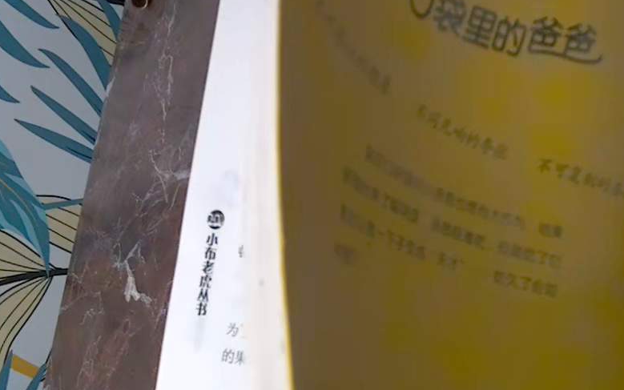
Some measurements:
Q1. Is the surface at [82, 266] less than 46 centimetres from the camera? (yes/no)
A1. no

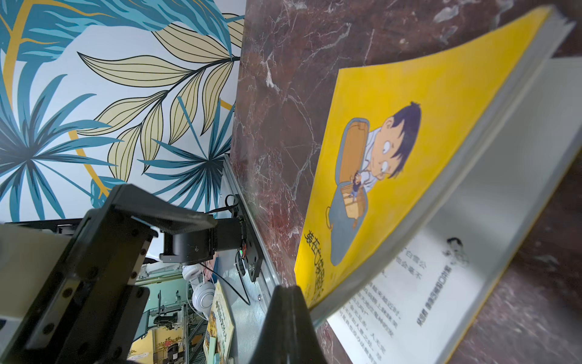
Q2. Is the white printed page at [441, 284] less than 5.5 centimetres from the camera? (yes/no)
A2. no

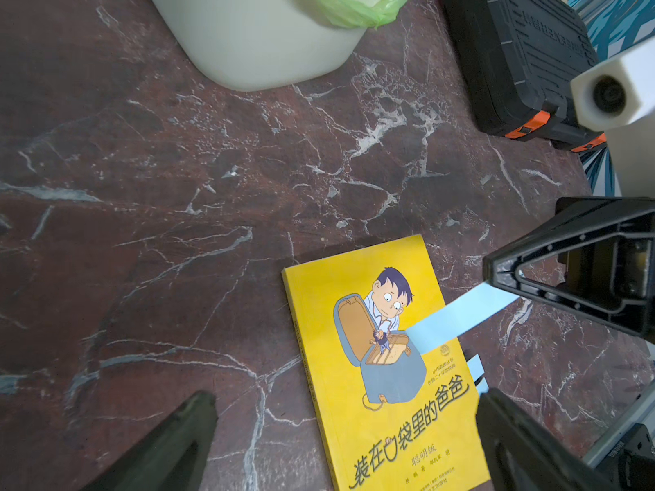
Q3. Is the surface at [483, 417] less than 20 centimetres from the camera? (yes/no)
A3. yes

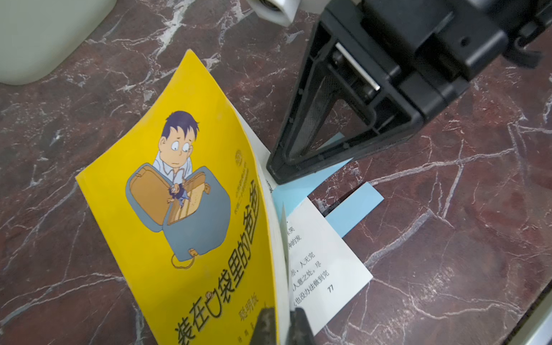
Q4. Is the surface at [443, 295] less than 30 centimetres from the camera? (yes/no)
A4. yes

